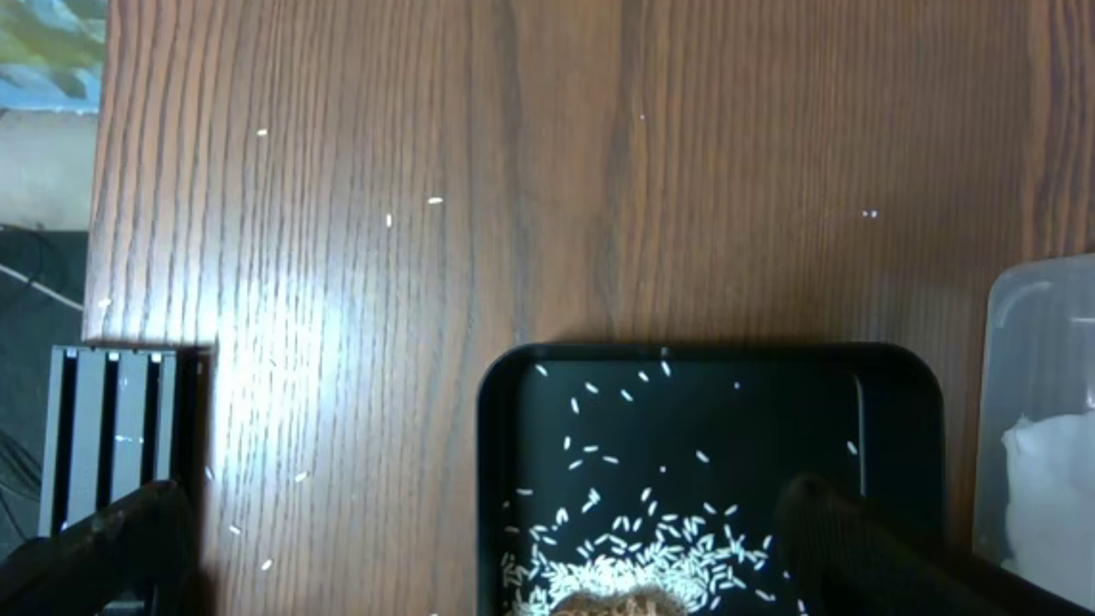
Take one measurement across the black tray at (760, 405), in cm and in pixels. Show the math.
Physical size ≈ 18.9 cm
Edges: (478, 488), (942, 488)
Size in the image = 942 - 478 = 464 px
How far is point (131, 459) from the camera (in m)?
0.281
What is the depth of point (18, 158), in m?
1.161
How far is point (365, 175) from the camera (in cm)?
30.0
